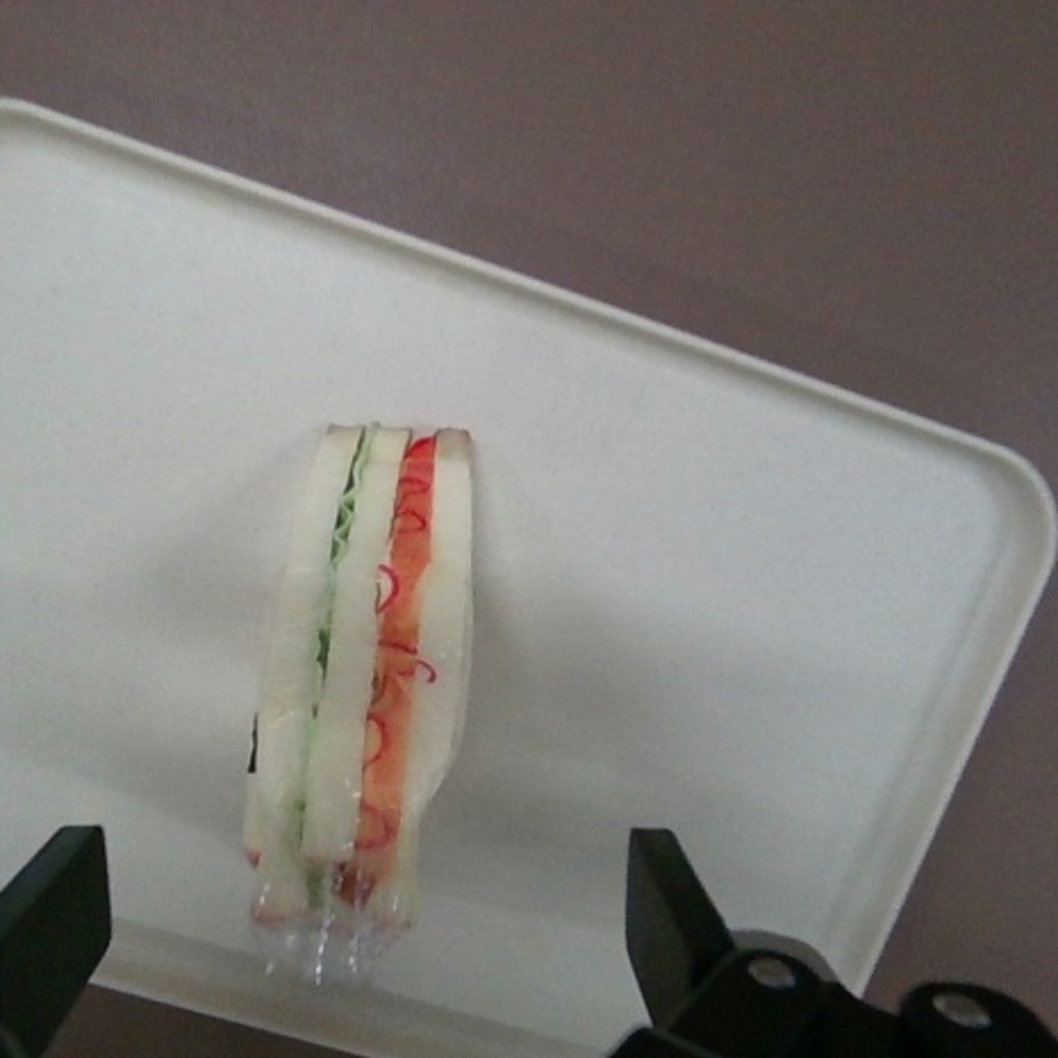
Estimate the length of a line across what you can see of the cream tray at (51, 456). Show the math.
Real span ≈ 27.0 cm
Opposite edges: (244, 1022), (506, 272)
Span in pixels = √((506 - 244)² + (1022 - 272)²) = 794 px
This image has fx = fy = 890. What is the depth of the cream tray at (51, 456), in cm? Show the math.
Distance = focal length × real span / span in pixels = 890 × 27.0 / 794 = 30.3 cm
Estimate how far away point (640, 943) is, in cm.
13.6
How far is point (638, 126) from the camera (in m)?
0.271
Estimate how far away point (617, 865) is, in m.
0.308
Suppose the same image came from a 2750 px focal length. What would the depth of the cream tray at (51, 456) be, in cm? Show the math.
Distance = focal length × real span / span in pixels = 2750 × 27.0 / 794 = 93.5 cm
